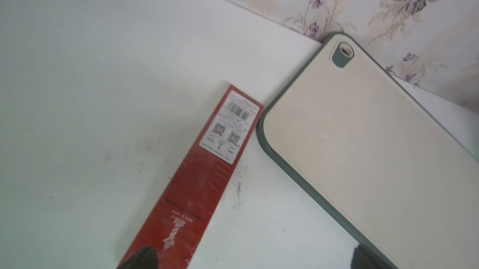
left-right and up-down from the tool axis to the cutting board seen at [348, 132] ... 5.2 inches to the right / 1.4 inches down
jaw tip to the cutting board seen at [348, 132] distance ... 9.6 inches
